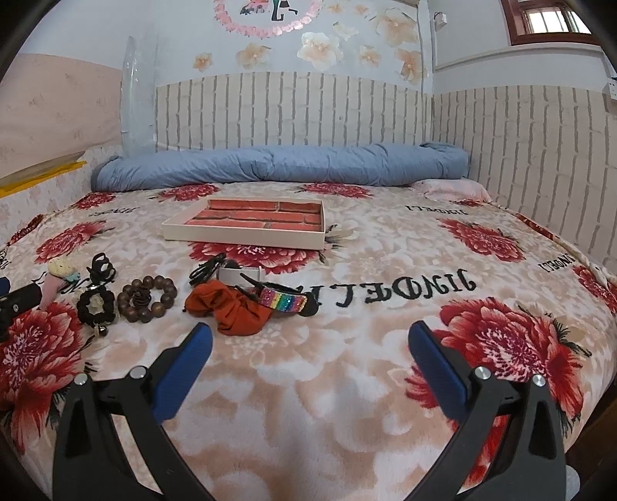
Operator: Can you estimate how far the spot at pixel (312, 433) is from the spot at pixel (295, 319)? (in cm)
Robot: 13.5 centimeters
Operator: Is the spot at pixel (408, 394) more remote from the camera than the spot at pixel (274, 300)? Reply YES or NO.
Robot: NO
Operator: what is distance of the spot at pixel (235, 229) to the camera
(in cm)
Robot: 41.4 centimeters
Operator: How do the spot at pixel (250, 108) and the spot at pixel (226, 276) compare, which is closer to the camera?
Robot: The spot at pixel (226, 276)
